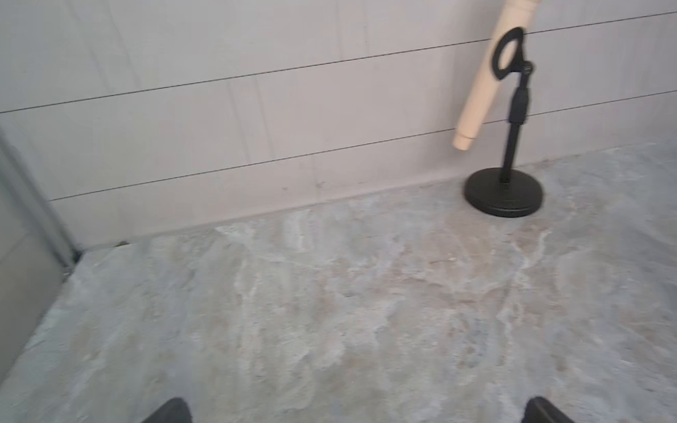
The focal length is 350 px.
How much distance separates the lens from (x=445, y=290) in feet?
1.295

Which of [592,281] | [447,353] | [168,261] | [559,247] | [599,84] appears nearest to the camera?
[447,353]

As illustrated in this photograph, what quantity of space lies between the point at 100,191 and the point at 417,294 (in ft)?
1.604

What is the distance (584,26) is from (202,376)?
68.0 centimetres

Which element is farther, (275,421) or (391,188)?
(391,188)

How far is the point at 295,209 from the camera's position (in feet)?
1.888

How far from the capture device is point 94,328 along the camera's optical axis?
0.418m

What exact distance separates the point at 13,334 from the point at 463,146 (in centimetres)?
64.2

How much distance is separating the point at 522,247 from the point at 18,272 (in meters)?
0.678

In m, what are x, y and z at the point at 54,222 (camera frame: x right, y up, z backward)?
(-0.429, -0.016, -0.547)

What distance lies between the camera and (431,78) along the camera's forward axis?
1.709 feet

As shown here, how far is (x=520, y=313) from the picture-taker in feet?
1.177

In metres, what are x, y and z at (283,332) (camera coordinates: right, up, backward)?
(-0.058, -0.125, -0.379)

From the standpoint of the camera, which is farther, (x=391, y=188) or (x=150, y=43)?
(x=391, y=188)

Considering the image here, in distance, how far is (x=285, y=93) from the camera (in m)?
0.505

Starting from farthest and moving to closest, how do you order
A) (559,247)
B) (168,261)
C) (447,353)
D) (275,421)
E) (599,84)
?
(599,84), (168,261), (559,247), (447,353), (275,421)

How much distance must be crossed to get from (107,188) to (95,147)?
0.063 m

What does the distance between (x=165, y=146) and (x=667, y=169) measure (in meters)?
0.789

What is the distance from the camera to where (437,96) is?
0.537 m

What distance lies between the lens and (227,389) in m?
0.335

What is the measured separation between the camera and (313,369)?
340mm

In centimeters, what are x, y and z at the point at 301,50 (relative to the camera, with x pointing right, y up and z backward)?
(-4.9, 20.4, -47.7)

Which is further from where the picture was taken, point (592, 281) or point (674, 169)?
point (674, 169)
